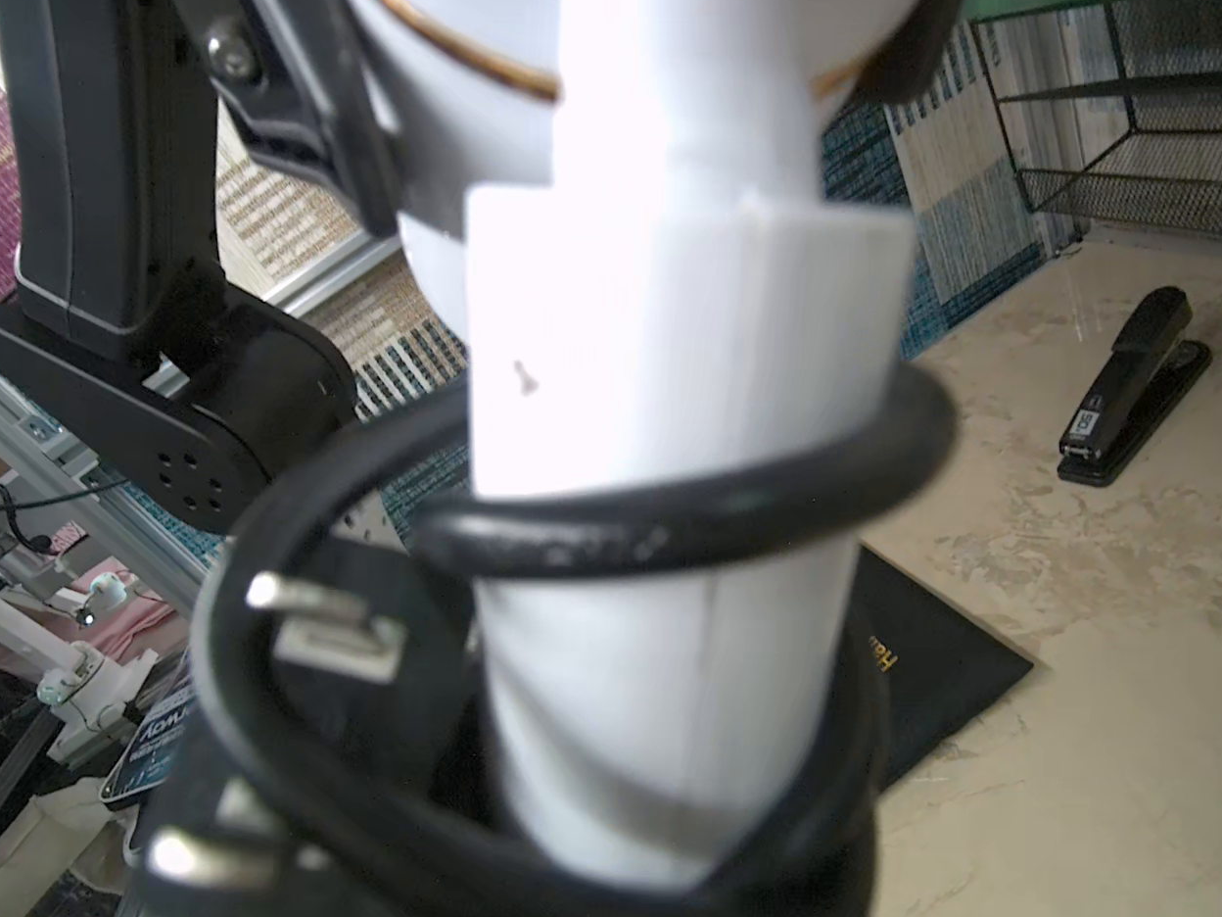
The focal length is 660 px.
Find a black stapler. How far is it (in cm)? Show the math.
Pixel: (1156, 361)
Edges: (1059, 475), (1191, 312)
Apparent size = √((1191 − 1059)² + (475 − 312)²) = 210 px
Physical size ≈ 15.5 cm
Depth = focal length × physical size ÷ apparent size = 660 × 15.5 ÷ 210 = 48.7 cm
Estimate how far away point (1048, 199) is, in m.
0.631
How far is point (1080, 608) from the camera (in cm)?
44.0
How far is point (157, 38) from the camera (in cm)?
20.5
